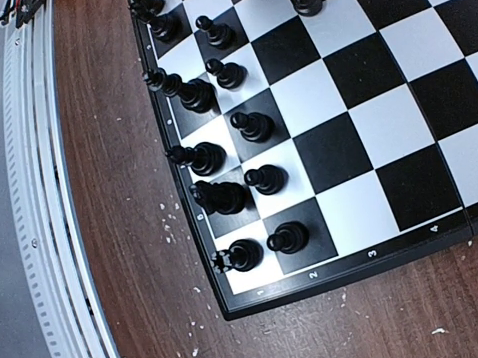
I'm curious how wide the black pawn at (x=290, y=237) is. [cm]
2.0 centimetres, roughly.
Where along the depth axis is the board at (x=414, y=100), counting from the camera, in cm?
About 14.6 centimetres from the camera.
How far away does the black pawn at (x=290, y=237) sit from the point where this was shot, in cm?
I'd estimate 16.4 centimetres.
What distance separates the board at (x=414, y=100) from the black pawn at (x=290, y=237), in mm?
About 89 millimetres.
